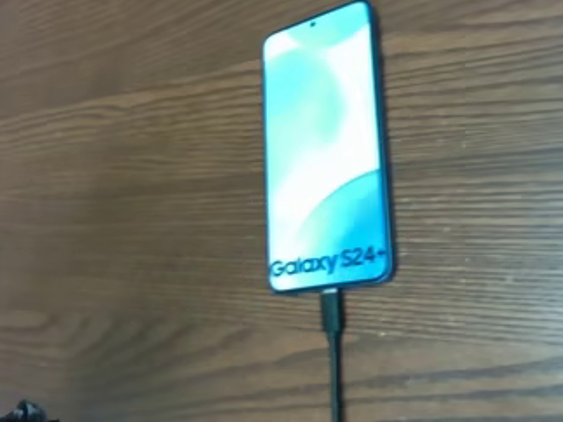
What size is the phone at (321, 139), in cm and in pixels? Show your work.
Actual size ~ 15.7 cm
Edge pixels: (313, 17), (332, 287)
Size in pixels = sqrt((332 - 313)**2 + (287 - 17)**2) = 271 px
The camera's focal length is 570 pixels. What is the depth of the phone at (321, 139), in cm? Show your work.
Depth = focal length * actual size / size in pixels = 570 * 15.7 / 271 = 33.0 cm
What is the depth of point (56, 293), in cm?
41.5
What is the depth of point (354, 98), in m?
0.307
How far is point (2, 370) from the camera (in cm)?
43.1
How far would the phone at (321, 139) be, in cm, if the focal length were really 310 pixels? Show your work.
Depth = focal length * actual size / size in pixels = 310 * 15.7 / 271 = 18.0 cm
